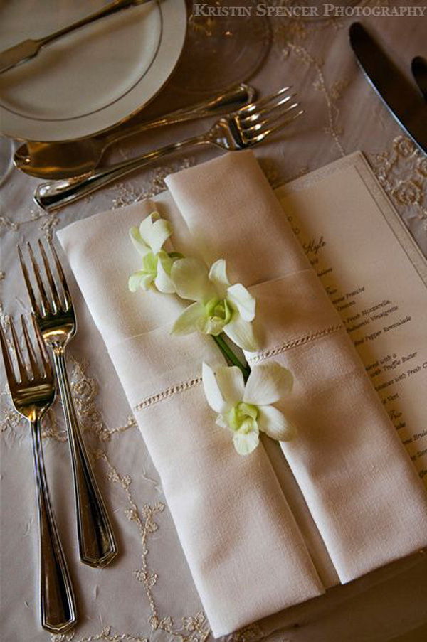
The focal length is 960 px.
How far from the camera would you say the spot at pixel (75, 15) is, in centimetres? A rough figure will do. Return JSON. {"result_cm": 65}
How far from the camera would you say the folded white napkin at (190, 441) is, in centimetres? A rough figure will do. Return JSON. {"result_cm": 54}
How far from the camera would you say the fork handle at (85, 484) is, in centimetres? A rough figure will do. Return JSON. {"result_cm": 56}
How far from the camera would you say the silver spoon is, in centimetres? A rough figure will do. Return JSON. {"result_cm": 63}
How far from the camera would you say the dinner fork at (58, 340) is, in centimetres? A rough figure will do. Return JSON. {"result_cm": 59}
